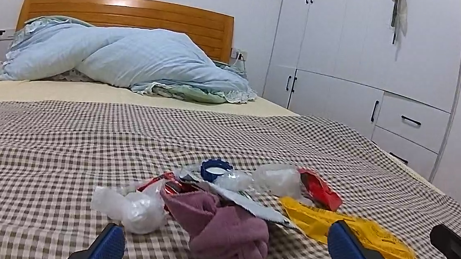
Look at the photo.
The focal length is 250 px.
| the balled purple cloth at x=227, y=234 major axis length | 10 centimetres |
